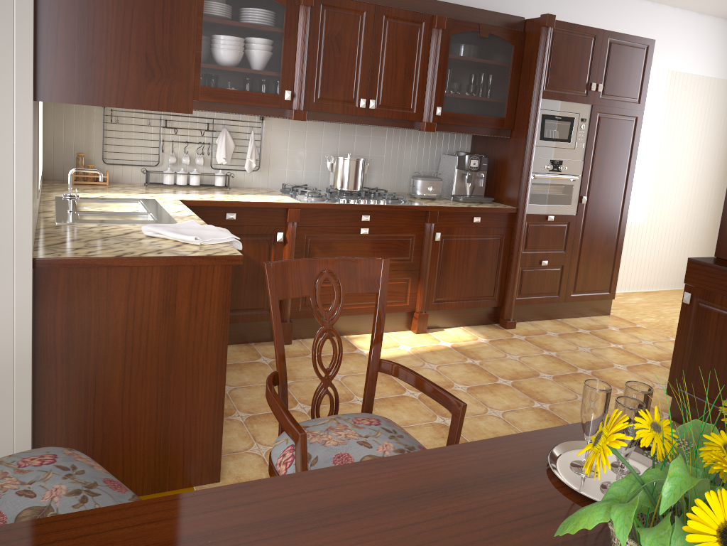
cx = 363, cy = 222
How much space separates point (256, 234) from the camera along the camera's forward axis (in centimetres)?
340

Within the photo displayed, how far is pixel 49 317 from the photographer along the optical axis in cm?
185

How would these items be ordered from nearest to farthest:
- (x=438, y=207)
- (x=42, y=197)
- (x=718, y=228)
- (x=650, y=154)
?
(x=42, y=197) < (x=438, y=207) < (x=650, y=154) < (x=718, y=228)

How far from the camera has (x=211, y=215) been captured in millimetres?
3271

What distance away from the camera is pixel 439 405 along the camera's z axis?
9.67 ft

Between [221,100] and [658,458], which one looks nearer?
[658,458]

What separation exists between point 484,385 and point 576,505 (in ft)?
7.75

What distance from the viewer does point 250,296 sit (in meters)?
3.44

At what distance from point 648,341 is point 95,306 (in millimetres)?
3605

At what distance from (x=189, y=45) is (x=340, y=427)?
1.21 meters

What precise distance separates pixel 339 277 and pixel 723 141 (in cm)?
550

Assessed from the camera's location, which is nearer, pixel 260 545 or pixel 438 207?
pixel 260 545

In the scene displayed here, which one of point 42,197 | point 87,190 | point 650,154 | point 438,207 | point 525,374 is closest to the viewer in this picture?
point 42,197

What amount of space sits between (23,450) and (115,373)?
32 cm

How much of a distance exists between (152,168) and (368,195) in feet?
4.34

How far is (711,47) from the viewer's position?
552 cm

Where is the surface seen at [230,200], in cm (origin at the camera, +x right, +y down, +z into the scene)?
(-69, -11, 326)

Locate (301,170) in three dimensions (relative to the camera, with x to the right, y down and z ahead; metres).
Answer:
(-0.40, -0.33, 4.06)

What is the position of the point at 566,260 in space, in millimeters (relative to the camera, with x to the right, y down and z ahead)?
(1437, 267, 4433)

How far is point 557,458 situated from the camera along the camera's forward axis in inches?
41.2

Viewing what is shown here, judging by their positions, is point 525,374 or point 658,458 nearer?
point 658,458

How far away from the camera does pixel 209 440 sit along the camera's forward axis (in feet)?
7.02

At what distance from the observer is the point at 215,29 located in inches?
127
